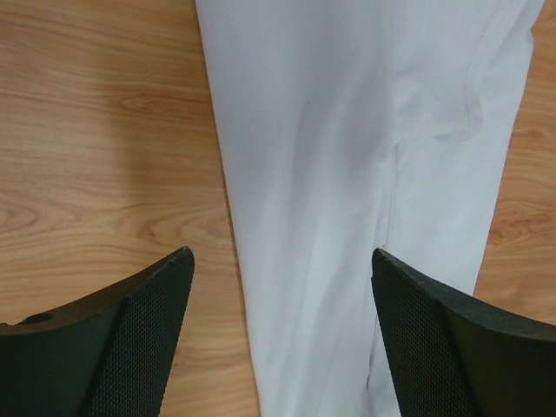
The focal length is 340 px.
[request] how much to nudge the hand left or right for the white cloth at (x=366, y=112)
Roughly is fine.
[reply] right: 2 in
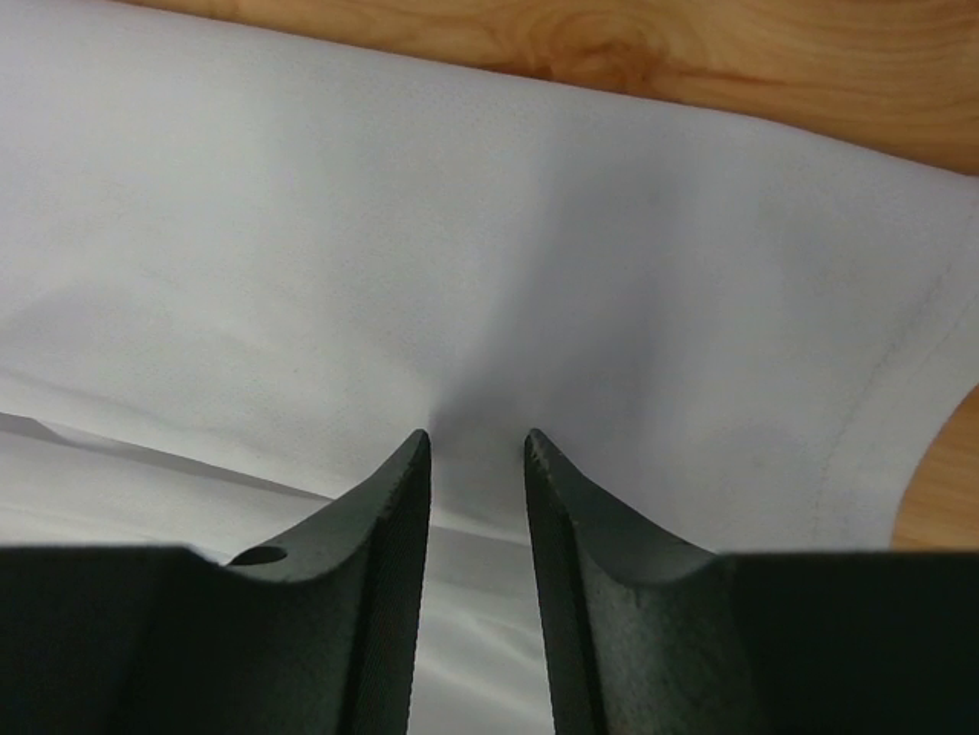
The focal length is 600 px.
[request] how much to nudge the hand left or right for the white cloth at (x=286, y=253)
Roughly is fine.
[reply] left: 2 in
